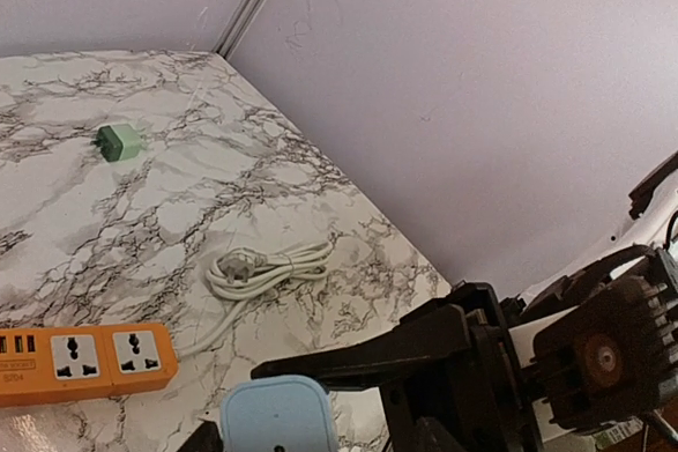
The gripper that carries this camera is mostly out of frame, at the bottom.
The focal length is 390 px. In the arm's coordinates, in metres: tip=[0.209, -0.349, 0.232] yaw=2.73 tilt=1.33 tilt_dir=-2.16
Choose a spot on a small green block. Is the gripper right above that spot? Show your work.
Small green block: pixel (119, 142)
Spot straight below the gripper: (319, 440)
Gap right in the image ≈ -0.139 m
Gap up in the image ≈ 0.342 m
Image right, in the arm's axes = (cos(yaw), sin(yaw)) = (cos(2.73), sin(2.73)) = (-0.916, 0.400)
Image up, in the arm's axes = (-sin(yaw), cos(yaw)) = (-0.400, -0.916)
Move = gap right × image right + gap up × image up = -0.139 × (-0.916, 0.400) + 0.342 × (-0.400, -0.916) = (-0.009, -0.369) m
New position = tip + move = (0.209, -0.349) + (-0.009, -0.369) = (0.200, -0.718) m
Distance to move = √((-0.009)² + (-0.369)²) = 0.369 m
Lined up (within 0.02 m)? 0.369 ≥ 0.02, so no
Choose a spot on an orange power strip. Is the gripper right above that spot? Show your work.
Orange power strip: pixel (56, 364)
Spot straight below the gripper: (319, 440)
Gap right in the image ≈ -0.089 m
Gap up in the image ≈ 0.074 m
Image right, in the arm's axes = (cos(yaw), sin(yaw)) = (cos(2.73), sin(2.73)) = (-0.916, 0.400)
Image up, in the arm's axes = (-sin(yaw), cos(yaw)) = (-0.400, -0.916)
Move = gap right × image right + gap up × image up = -0.089 × (-0.916, 0.400) + 0.074 × (-0.400, -0.916) = (0.052, -0.103) m
New position = tip + move = (0.209, -0.349) + (0.052, -0.103) = (0.261, -0.452) m
Distance to move = √(0.052² + (-0.103)²) = 0.115 m
Lined up (within 0.02 m)? 0.115 ≥ 0.02, so no
